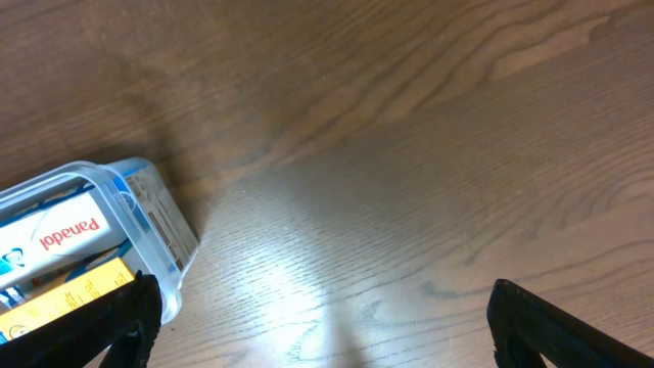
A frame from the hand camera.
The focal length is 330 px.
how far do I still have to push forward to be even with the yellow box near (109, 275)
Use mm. 123 millimeters.
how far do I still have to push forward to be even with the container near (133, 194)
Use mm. 154 millimeters.
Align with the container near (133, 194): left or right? Left.
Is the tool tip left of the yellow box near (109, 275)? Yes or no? No.
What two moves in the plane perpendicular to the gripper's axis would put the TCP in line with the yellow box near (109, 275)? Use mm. Left by 162 millimeters; down by 95 millimeters.
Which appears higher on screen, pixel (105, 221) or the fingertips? Pixel (105, 221).
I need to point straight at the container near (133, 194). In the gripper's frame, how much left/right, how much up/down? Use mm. Left by 148 millimeters; down by 43 millimeters.
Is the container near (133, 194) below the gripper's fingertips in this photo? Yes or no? No.
